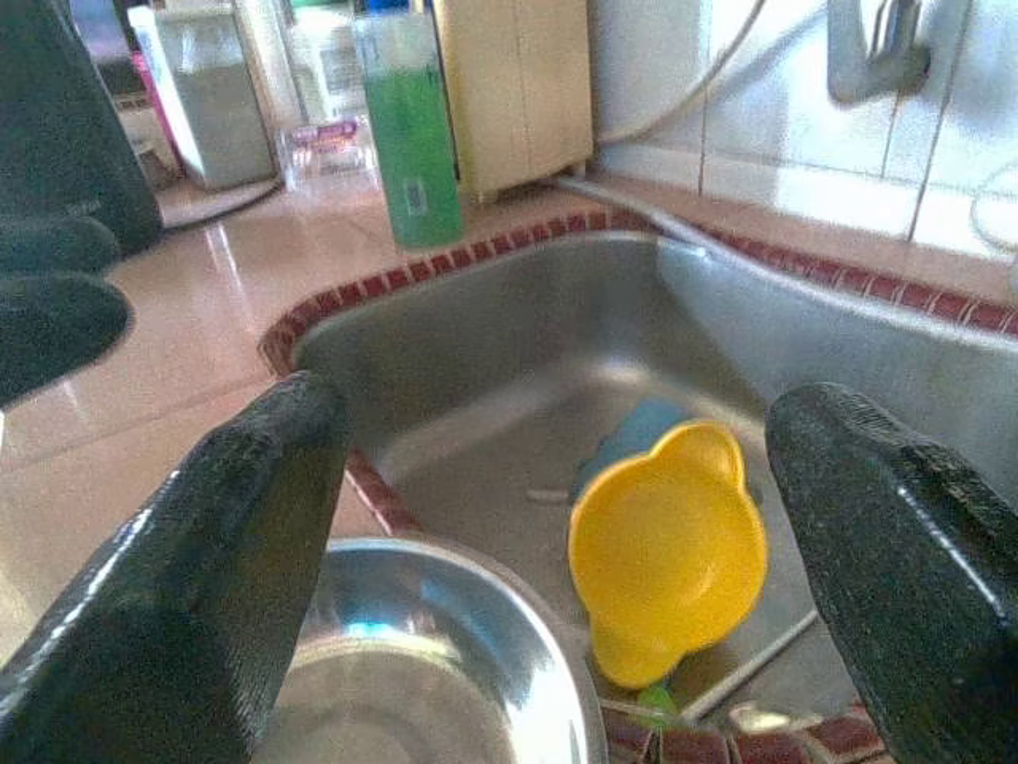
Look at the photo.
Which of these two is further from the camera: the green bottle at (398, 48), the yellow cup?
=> the green bottle
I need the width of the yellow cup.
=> around 105mm
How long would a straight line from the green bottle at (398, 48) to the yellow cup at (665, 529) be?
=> around 371mm
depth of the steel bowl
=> around 197mm
